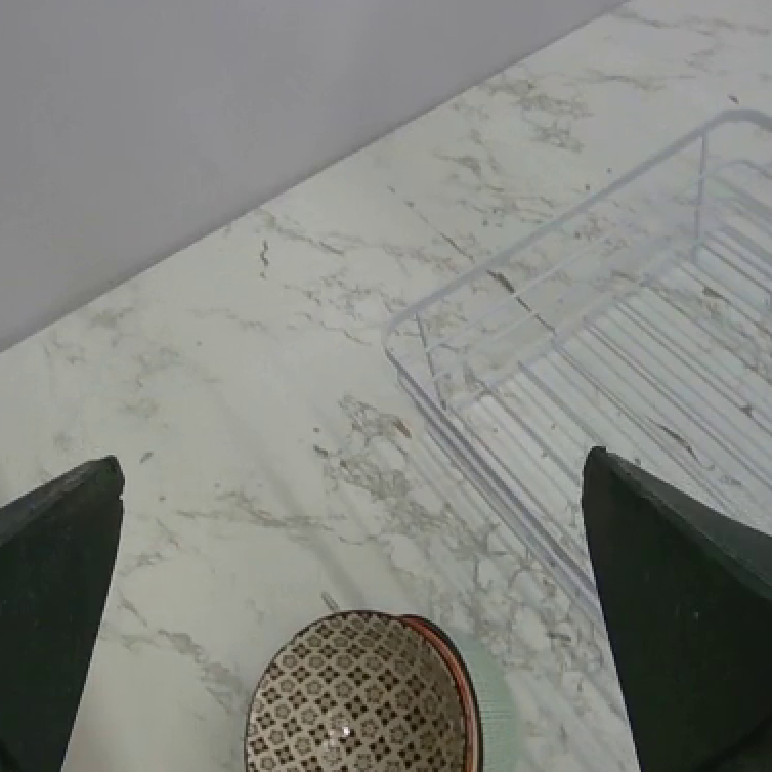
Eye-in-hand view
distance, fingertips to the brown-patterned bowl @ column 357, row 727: 28 centimeters.
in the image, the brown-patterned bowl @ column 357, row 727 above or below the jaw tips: Below.
